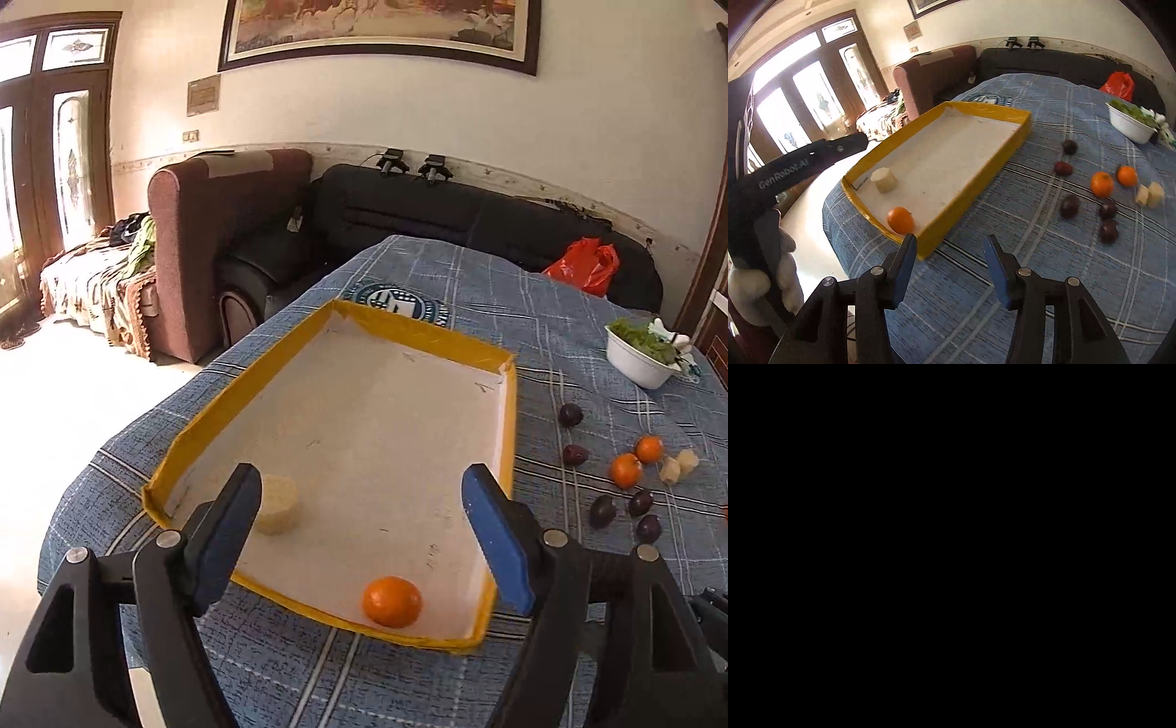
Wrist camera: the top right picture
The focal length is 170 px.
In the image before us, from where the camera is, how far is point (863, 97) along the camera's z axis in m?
2.544

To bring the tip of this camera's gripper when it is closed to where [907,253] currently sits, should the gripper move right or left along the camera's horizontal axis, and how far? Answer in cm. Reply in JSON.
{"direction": "left", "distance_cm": 2.6}

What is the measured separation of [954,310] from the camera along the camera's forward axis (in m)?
0.138

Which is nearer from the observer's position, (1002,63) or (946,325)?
(946,325)

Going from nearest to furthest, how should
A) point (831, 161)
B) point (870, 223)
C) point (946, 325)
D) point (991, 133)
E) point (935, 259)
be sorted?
point (831, 161), point (946, 325), point (935, 259), point (870, 223), point (991, 133)

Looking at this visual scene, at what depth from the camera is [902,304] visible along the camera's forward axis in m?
0.147

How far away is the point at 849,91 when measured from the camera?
2248 mm

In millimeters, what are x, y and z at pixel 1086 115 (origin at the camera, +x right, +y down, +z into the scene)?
(321, -182, 278)

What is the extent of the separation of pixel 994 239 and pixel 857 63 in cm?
354.0

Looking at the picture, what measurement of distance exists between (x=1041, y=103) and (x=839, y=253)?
561mm

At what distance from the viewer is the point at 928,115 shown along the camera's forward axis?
1.247ft

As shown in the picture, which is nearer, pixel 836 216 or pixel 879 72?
pixel 836 216

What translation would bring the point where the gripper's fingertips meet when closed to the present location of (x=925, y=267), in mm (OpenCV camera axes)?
(-27, 46, 49)

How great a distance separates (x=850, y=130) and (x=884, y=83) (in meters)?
1.144

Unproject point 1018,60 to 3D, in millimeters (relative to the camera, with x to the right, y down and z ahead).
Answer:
(609, -1171, 1080)

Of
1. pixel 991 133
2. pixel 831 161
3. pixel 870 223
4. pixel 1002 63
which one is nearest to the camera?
pixel 831 161

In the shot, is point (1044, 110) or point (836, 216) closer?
point (836, 216)

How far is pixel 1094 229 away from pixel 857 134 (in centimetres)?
27.3

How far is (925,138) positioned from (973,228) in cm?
24.3

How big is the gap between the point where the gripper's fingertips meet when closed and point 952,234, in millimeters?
74

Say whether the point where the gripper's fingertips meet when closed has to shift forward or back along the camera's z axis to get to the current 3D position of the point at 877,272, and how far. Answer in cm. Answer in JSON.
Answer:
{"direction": "back", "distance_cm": 5.6}

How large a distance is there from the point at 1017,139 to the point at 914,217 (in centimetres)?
19.7

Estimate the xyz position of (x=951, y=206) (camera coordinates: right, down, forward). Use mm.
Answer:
(2, 14, 179)

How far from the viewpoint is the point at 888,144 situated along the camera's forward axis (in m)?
0.336

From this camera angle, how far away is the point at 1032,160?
0.250 metres

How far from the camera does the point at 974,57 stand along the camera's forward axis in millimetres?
1429

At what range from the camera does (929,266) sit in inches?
7.03
